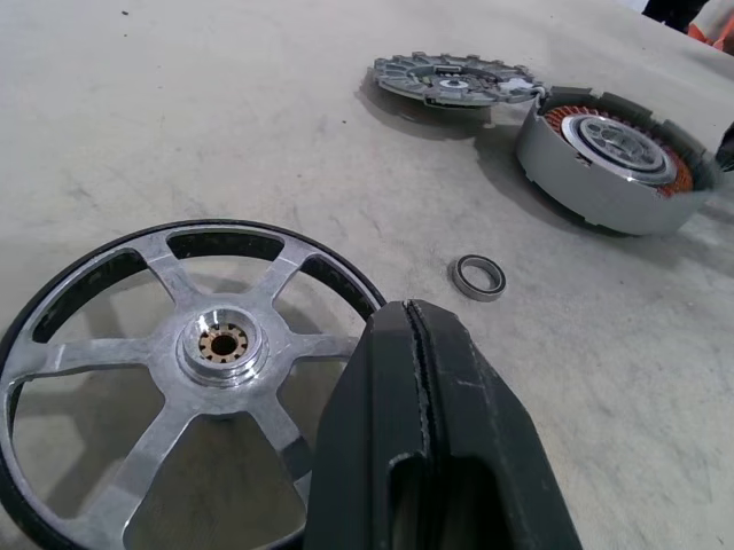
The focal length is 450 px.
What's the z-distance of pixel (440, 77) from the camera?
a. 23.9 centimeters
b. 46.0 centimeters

a. 23.9 centimeters

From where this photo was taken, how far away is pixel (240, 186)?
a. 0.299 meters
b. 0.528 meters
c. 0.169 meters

c. 0.169 meters

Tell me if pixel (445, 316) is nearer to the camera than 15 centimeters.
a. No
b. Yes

b. Yes

